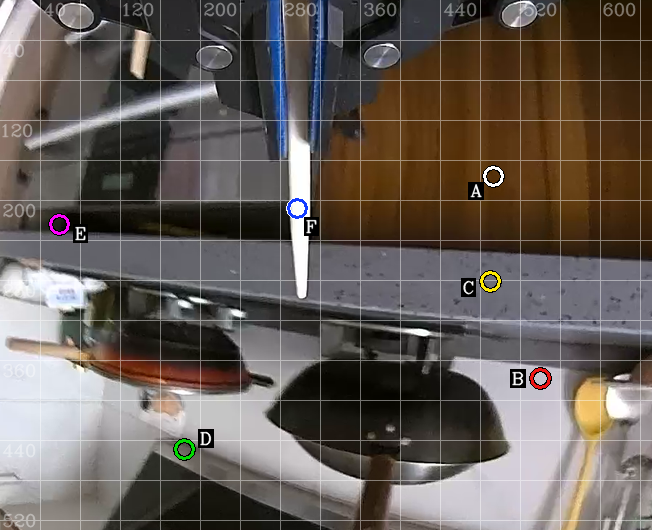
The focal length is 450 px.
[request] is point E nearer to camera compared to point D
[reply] yes
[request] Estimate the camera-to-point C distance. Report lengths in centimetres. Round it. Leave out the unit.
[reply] 27
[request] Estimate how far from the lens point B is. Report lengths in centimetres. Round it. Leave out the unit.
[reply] 75
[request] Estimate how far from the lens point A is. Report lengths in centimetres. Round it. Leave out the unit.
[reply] 30
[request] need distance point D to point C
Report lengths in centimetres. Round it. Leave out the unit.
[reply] 102
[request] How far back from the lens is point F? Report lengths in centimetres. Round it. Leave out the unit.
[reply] 14
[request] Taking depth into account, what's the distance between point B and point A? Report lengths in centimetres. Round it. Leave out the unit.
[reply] 60
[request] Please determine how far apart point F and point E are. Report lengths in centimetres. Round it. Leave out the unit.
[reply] 73
